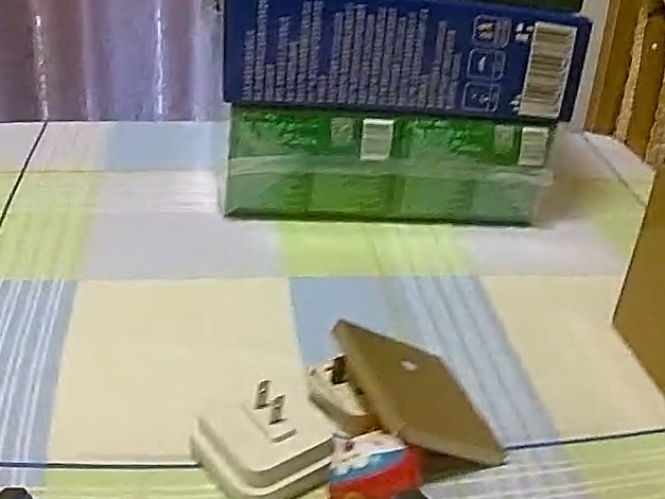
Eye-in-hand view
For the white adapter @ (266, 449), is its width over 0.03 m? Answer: Yes.
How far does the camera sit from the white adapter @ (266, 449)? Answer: 0.386 m.
